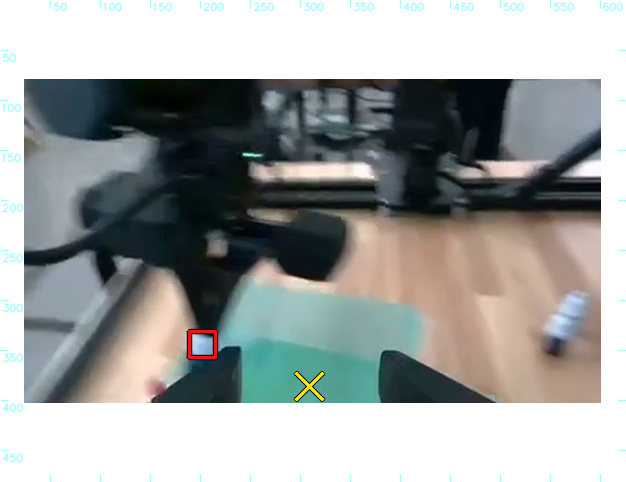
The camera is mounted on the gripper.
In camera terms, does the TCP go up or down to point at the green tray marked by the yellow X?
Down.

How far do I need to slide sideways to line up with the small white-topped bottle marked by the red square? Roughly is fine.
0.07 meters left.

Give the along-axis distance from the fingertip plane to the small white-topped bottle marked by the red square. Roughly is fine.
0.21 meters.

